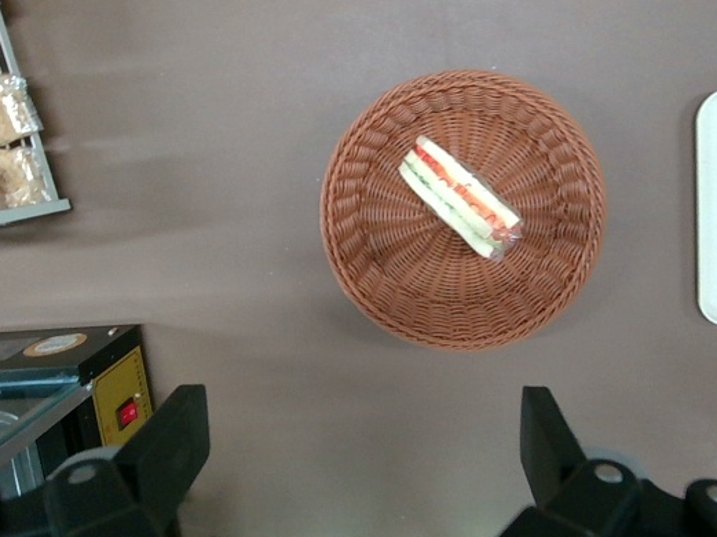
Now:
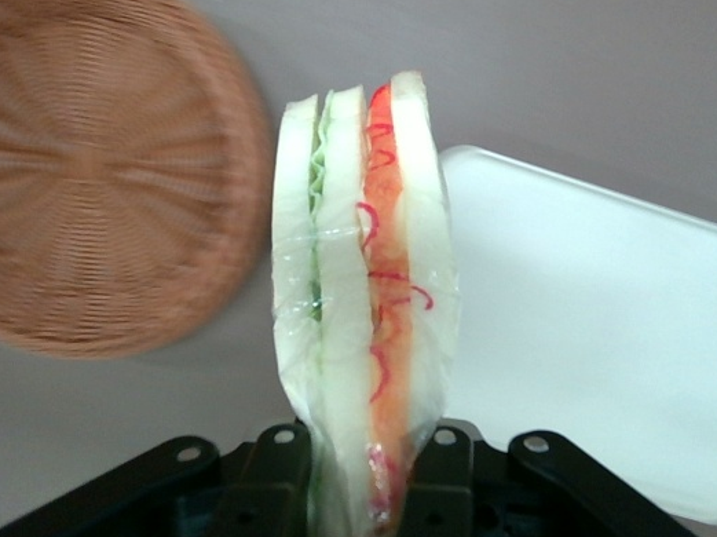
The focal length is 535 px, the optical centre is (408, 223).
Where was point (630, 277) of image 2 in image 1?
out of view
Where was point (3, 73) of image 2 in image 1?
[382, 177]
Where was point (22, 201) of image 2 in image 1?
[417, 258]
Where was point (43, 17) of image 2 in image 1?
[400, 130]
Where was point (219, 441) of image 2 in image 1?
[597, 378]
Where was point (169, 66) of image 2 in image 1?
[489, 128]
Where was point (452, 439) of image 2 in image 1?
on the gripper
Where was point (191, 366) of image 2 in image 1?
[561, 331]
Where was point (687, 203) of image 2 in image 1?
out of view
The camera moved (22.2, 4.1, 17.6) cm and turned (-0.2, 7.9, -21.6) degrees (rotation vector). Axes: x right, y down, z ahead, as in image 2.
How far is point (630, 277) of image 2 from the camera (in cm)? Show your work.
In image 1: out of view, so can't triangulate
Depth by eye: about 45.7 cm
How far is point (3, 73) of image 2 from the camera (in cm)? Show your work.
In image 1: (382, 177)
Lens distortion: small
Without the rotation = (382, 177) rotated by (0.2, -7.9, 21.6) degrees = (328, 154)
Disparity in x = 328 - 3 = 325 px
Pixels from centre = 328 - 408 = -80 px
Depth = (focal length * move right - pixels from centre * move ahead) / disparity = (535 * 22.2 - (-80) * 17.6) / 325 = (11877 - (-1408)) / 325 = 13285 / 325 = 40.9 cm
